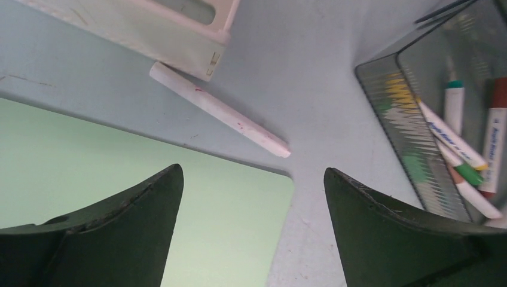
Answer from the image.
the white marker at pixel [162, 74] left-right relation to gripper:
Left.
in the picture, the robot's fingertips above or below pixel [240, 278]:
Above.
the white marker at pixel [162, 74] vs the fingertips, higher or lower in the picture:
Higher.
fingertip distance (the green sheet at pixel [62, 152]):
14 cm.
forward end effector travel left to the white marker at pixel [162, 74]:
8 cm.
